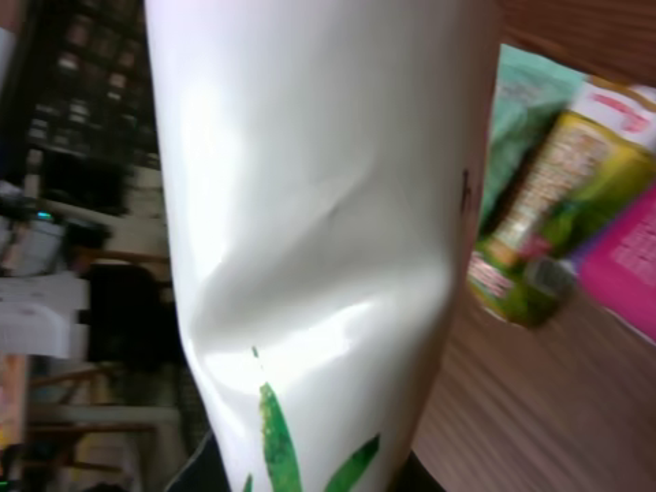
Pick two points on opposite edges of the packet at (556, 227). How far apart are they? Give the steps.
Physical span ≈ 13.2 cm
Edges: (500, 315), (647, 87)
Span in the image = √((647 - 500)² + (315 - 87)²) = 271 px
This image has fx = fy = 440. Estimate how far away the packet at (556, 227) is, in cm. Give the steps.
Distance from the camera = focal length · physical span / span in the image = 440 · 13.2 / 271 = 21.4 cm
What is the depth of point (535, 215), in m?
0.227
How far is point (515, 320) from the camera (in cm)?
24.2
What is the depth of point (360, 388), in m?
0.068
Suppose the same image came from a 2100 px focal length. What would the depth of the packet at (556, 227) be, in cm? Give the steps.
Distance from the camera = focal length · physical span / span in the image = 2100 · 13.2 / 271 = 102.3 cm
